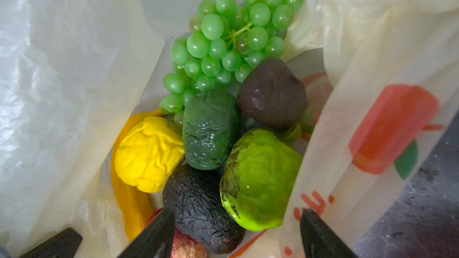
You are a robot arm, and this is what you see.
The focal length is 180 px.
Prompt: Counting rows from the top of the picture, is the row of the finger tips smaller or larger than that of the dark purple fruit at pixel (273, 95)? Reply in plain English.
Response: The row number is larger for the finger tips.

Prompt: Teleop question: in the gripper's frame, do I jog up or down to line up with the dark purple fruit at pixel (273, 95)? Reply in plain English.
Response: In the gripper's own frame, pointing straight at the dark purple fruit at pixel (273, 95) requires the gripper to move up.

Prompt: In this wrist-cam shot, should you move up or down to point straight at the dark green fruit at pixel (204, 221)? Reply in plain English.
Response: In my own camera frame, to point at the dark green fruit at pixel (204, 221) I have to go down.

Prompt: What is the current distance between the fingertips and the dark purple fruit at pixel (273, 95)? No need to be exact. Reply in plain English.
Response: The distance from the fingertips to the dark purple fruit at pixel (273, 95) is 81 mm.

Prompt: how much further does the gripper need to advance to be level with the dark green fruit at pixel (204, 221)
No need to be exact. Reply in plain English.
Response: In the gripper's forward direction, the gap from the tips to the dark green fruit at pixel (204, 221) measures 35 mm.

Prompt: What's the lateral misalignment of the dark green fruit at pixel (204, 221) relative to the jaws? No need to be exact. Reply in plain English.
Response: Measured sideways from the fingers, the position of the dark green fruit at pixel (204, 221) is 27 mm left.

